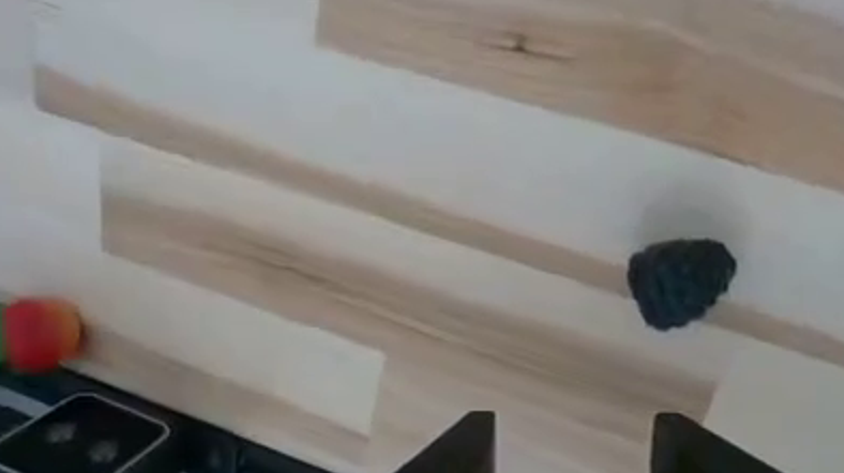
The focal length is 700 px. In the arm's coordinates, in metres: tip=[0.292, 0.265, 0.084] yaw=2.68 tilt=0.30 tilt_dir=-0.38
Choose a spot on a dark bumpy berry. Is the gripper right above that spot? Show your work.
Dark bumpy berry: pixel (680, 285)
Going straight down, the gripper lands at: (640, 286)
Offset right in the picture ≈ 0.010 m
Offset up in the picture ≈ 0.000 m
Picture right, in the arm's axes = (cos(yaw), sin(yaw)) = (cos(2.68), sin(2.68)) = (-0.895, 0.445)
Picture up, in the arm's axes = (-sin(yaw), cos(yaw)) = (-0.445, -0.895)
Move = offset right × picture right + offset up × picture up = 0.010 × (-0.895, 0.445) + 0.000 × (-0.445, -0.895) = (-0.009, 0.004) m
Goal = tip + move = (0.292, 0.265) + (-0.009, 0.004) = (0.283, 0.269) m
Length of the move = √((-0.009)² + 0.004²) = 0.010 m
Lined up (within 0.02 m)? 0.010 < 0.02, so yes
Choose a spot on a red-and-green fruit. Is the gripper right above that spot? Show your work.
Red-and-green fruit: pixel (26, 332)
Going straight down, the gripper lands at: (640, 286)
Offset right in the picture ≈ -0.215 m
Offset up in the picture ≈ -0.040 m
Picture right, in the arm's axes = (cos(yaw), sin(yaw)) = (cos(2.68), sin(2.68)) = (-0.895, 0.445)
Picture up, in the arm's axes = (-sin(yaw), cos(yaw)) = (-0.445, -0.895)
Move = offset right × picture right + offset up × picture up = -0.215 × (-0.895, 0.445) + (-0.040) × (-0.445, -0.895) = (0.210, -0.060) m
Goal = tip + move = (0.292, 0.265) + (0.210, -0.060) = (0.502, 0.205) m
Length of the move = √(0.210² + (-0.060)²) = 0.218 m
Lined up (within 0.02 m)? 0.218 ≥ 0.02, so no
